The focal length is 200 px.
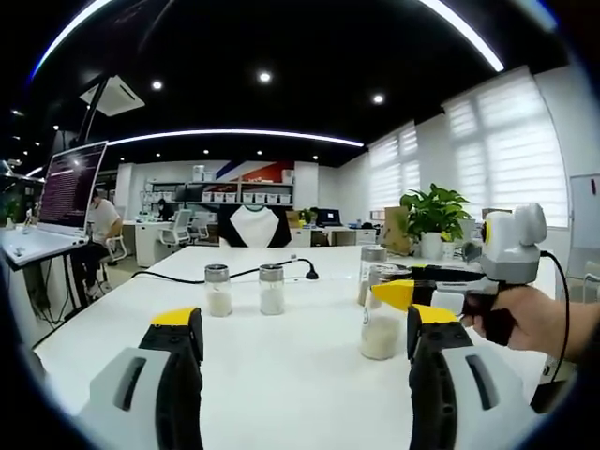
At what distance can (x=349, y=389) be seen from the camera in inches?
5.83

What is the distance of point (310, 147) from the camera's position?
5.01 meters

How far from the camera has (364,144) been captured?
13.609 ft

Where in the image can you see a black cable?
(312, 275)

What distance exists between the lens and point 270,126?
146.90 inches

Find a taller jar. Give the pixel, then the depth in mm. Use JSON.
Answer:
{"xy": [374, 273], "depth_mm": 209}

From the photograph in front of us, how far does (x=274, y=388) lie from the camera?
15.0cm

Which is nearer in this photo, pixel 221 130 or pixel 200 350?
pixel 200 350

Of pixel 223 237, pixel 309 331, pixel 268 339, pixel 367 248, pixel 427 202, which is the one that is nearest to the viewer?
pixel 268 339

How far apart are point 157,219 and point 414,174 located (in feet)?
15.72

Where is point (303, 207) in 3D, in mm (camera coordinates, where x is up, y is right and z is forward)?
(395, -96, 5213)

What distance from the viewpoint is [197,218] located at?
148.05 inches

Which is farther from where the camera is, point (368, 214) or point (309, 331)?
point (368, 214)

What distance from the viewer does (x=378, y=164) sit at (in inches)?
151.71

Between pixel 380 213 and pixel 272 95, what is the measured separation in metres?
2.99

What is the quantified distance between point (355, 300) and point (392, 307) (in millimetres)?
221

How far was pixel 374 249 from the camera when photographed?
0.37 m

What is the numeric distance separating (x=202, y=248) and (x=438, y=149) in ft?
9.96

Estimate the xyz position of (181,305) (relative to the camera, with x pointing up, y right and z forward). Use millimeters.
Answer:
(-165, -251, 311)
